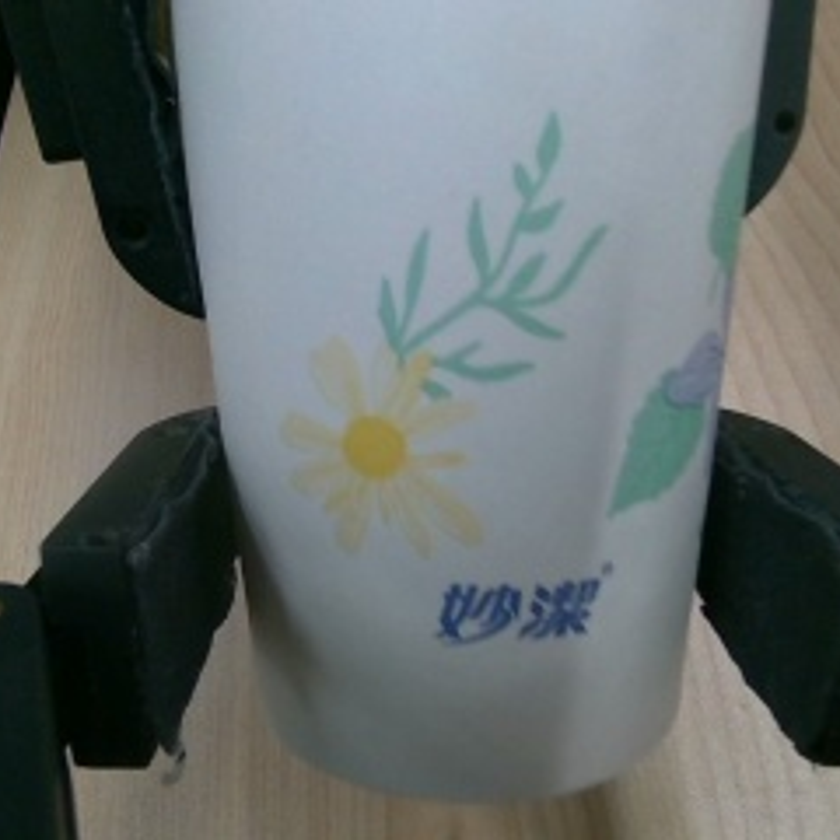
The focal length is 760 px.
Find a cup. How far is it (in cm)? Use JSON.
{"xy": [470, 162], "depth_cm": 5.7}
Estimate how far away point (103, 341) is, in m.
0.21
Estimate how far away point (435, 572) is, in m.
0.07
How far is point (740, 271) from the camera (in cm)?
18.8
